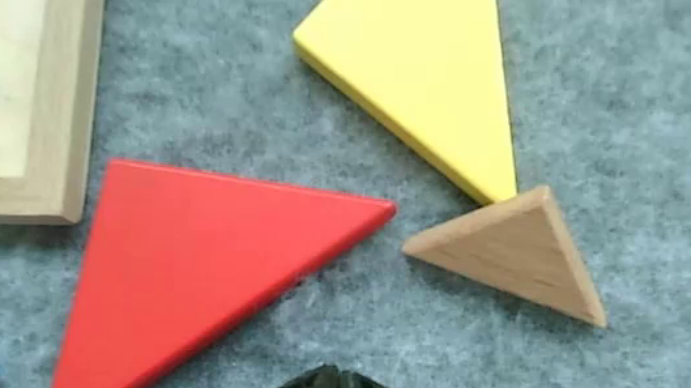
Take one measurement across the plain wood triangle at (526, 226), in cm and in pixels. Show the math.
True size ≈ 2.5 cm
Edges: (503, 290), (542, 186)
Size in pixels = sqrt((542 - 503)^2 + (290 - 186)^2) = 111 px
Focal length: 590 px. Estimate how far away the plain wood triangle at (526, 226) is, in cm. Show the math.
Distance from the camera = focal length * true size / size in pixels = 590 * 2.5 / 111 = 13.3 cm
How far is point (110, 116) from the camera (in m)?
0.148
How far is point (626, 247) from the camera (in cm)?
13.5
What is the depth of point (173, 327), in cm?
12.9
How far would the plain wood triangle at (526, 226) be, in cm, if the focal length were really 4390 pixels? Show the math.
Distance from the camera = focal length * true size / size in pixels = 4390 * 2.5 / 111 = 98.9 cm
